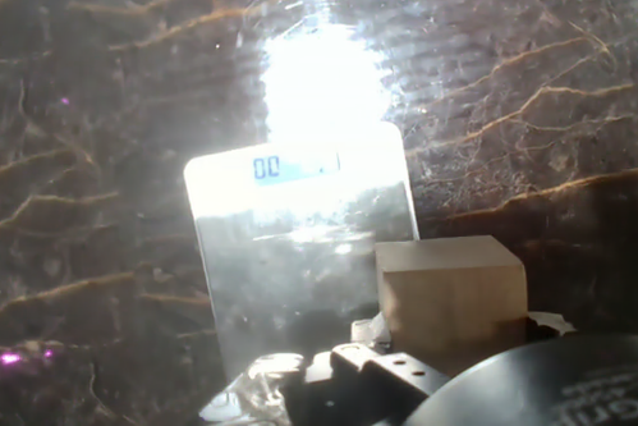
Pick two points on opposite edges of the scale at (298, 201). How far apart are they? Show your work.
Real size ≈ 10.4 cm
Edges: (205, 270), (415, 226)
Apparent size = √((415 − 205)² + (270 − 226)²) = 215 px
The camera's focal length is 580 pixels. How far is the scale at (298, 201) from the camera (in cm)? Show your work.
Distance from the camera = focal length × real size ÷ apparent size = 580 × 10.4 ÷ 215 = 28.1 cm
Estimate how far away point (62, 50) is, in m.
0.285
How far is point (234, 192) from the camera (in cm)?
27.8
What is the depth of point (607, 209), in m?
0.286
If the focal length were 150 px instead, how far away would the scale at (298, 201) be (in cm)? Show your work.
Distance from the camera = focal length × real size ÷ apparent size = 150 × 10.4 ÷ 215 = 7.3 cm
